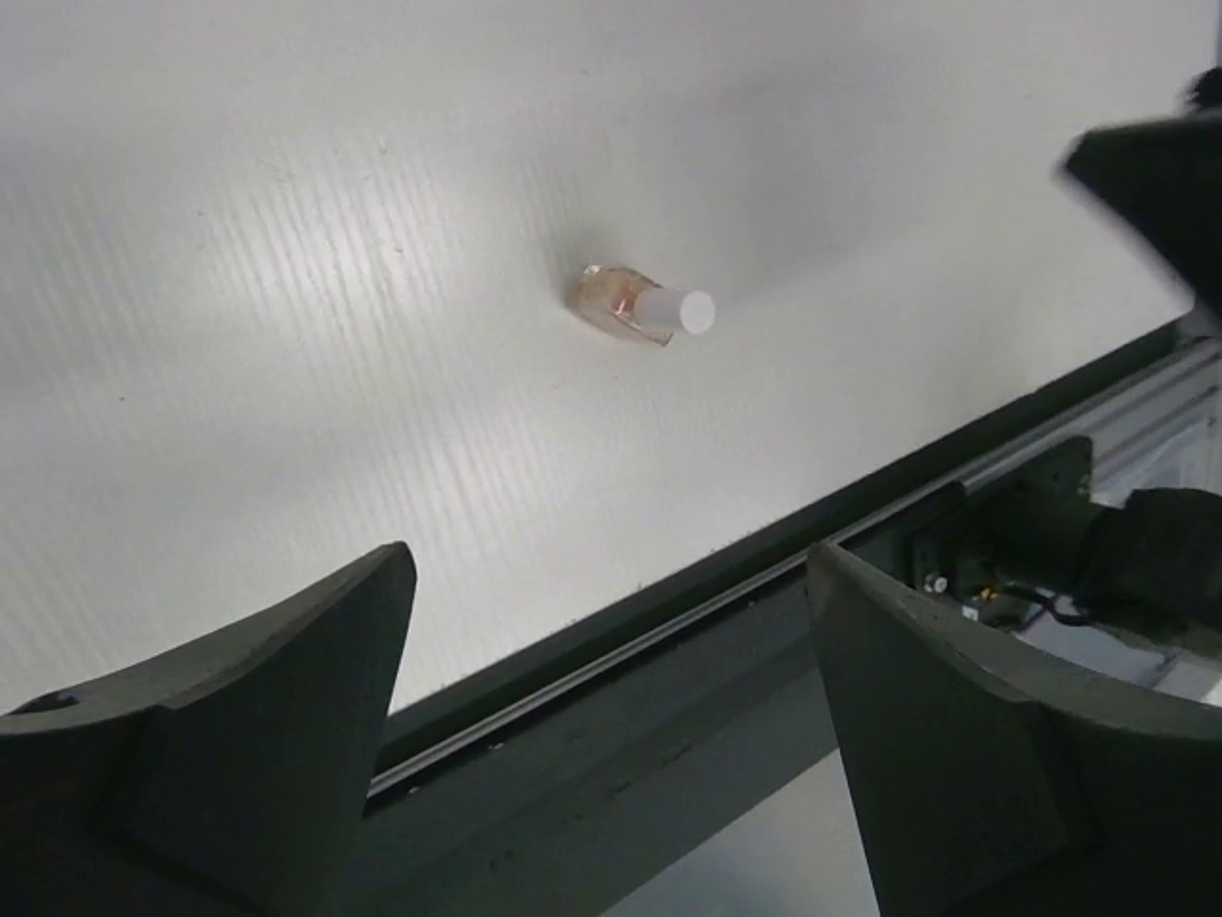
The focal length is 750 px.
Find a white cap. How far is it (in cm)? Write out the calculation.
Position in the image: (663, 310)
Edge pixels: (635, 307), (715, 315)
Size in the image = sqrt((715 - 635)**2 + (315 - 307)**2) = 80 px
Actual size ~ 3.0 cm
Distance from the camera = focal length * actual size / size in the image = 750 * 3.0 / 80 = 28.1 cm
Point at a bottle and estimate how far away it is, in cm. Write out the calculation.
Position in the image: (617, 300)
Edge pixels: (632, 339), (650, 280)
Size in the image = sqrt((650 - 632)**2 + (339 - 280)**2) = 62 px
Actual size ~ 2.4 cm
Distance from the camera = focal length * actual size / size in the image = 750 * 2.4 / 62 = 29.0 cm
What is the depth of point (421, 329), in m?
0.278
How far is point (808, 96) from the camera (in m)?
0.344
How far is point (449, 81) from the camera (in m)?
0.262
